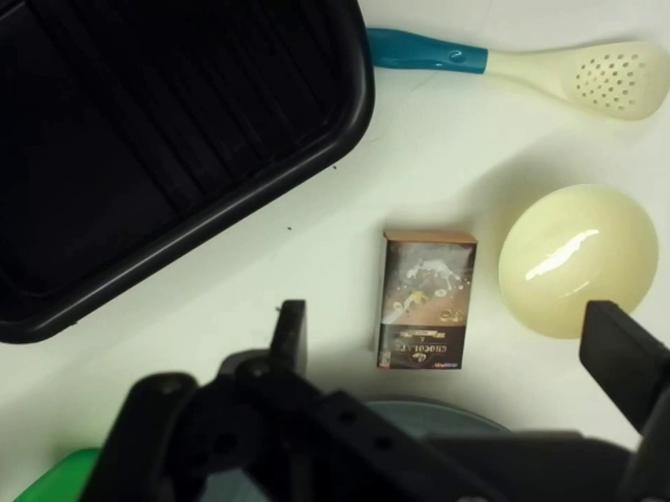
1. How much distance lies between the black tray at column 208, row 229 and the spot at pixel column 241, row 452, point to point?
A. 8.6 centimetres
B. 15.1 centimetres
B
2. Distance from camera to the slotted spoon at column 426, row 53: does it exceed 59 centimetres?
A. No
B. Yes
A
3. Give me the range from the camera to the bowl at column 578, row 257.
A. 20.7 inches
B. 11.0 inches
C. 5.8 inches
B
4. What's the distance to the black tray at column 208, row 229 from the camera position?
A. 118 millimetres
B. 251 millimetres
B
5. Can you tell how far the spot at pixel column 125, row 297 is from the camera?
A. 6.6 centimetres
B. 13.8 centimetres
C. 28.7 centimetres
C
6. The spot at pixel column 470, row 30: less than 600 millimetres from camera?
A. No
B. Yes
B
